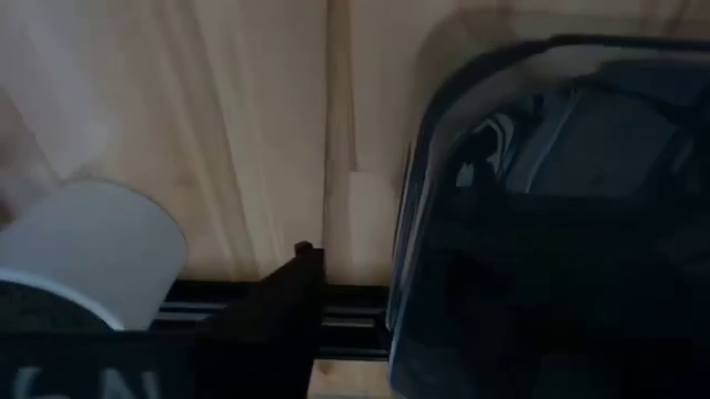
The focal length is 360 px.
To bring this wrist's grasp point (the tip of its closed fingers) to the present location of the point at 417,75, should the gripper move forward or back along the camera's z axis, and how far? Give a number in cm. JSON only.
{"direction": "forward", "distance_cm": 6.5}

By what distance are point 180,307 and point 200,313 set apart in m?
0.014

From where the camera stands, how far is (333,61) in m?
0.171

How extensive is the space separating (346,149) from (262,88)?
5.4 cm

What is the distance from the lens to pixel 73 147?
0.202 meters

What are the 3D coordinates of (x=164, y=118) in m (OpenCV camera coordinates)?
(-0.103, -0.045, 0.190)

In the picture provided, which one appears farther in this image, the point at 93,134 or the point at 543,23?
the point at 93,134

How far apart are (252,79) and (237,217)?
93mm

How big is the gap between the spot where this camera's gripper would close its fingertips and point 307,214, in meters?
0.127

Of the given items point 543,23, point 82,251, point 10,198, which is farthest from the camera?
point 10,198

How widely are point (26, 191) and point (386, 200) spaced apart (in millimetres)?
224

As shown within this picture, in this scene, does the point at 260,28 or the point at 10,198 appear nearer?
the point at 260,28

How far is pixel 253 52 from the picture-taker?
0.169 metres

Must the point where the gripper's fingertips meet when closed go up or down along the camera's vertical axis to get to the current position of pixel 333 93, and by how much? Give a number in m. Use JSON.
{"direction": "up", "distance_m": 0.074}

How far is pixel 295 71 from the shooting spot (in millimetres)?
174

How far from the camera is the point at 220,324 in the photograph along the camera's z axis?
0.201 feet

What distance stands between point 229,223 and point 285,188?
1.95 inches

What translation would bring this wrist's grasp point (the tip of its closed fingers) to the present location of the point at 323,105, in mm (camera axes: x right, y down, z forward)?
(-28, -69, 75)

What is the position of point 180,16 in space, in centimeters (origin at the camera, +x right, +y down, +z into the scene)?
(-8.0, -8.4, 16.0)

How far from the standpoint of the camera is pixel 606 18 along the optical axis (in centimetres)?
15.6

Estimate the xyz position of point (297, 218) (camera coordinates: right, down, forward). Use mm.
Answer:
(-39, 10, 232)

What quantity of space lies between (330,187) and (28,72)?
162 mm

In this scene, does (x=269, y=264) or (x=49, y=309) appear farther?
(x=269, y=264)

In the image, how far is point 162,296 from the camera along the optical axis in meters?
0.229

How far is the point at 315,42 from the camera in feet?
0.544

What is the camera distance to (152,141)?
7.83 inches

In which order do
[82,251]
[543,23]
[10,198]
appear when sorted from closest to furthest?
[543,23] → [82,251] → [10,198]
